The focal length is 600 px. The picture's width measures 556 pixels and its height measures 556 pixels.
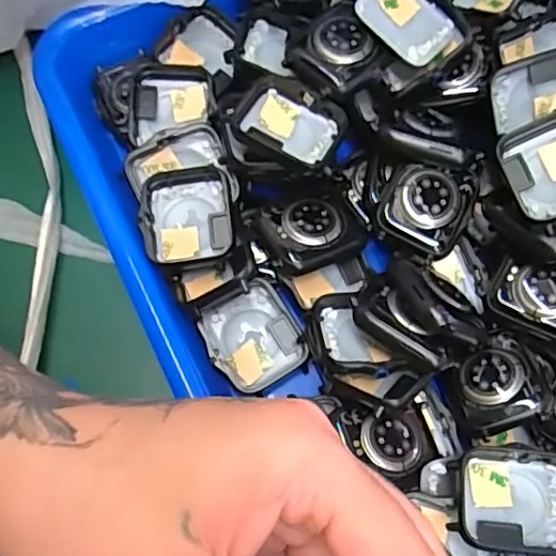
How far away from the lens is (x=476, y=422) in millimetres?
229

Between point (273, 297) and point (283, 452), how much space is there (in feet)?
0.440

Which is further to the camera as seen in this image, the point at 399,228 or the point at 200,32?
the point at 200,32

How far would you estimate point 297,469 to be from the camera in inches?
5.32

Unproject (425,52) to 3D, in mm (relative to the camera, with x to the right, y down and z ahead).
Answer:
(63, -92, 273)

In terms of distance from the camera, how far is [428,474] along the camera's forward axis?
0.218 metres

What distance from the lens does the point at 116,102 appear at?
0.308m

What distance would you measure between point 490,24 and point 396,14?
0.041m

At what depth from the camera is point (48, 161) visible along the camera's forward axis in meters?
0.304

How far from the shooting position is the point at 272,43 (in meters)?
0.302

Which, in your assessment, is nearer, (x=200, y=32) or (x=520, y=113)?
(x=520, y=113)

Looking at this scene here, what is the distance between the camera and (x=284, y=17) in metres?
0.300

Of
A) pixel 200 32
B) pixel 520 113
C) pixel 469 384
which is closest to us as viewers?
pixel 469 384

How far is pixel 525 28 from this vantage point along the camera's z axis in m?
0.274

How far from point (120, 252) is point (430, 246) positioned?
12.9 cm

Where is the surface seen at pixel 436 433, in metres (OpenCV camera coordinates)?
(0.067, 0.066, 0.242)

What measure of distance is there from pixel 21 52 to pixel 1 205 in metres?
0.080

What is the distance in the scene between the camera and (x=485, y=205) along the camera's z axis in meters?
0.256

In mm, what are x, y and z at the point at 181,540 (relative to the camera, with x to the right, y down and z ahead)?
(-22, 60, 132)

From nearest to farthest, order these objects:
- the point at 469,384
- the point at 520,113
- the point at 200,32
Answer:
the point at 469,384
the point at 520,113
the point at 200,32

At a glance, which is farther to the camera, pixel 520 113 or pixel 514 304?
pixel 520 113
